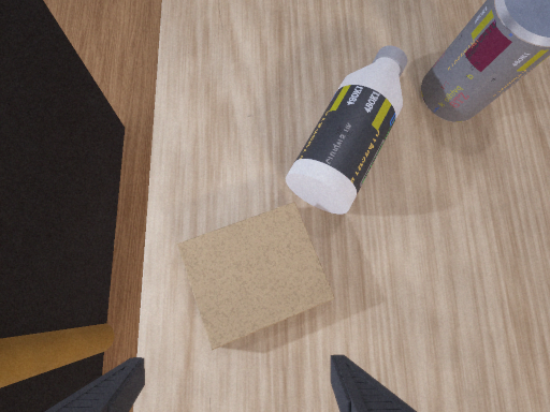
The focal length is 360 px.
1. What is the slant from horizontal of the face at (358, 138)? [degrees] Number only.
13
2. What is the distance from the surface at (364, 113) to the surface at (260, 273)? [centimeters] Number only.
15.6
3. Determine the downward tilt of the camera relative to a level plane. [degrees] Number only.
74
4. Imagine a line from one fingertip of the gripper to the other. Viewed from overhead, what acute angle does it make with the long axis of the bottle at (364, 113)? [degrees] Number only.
60
